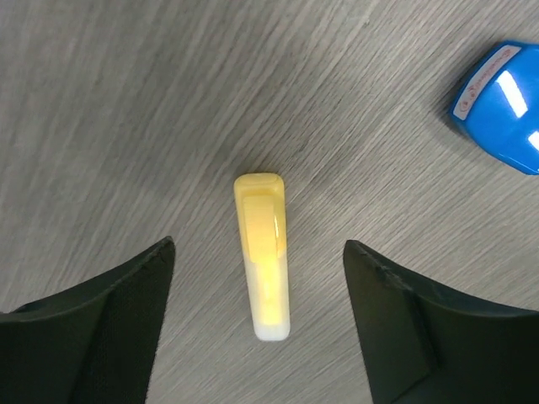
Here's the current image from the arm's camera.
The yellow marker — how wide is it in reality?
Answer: 22 mm.
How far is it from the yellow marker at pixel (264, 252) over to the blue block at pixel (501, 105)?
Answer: 118 mm.
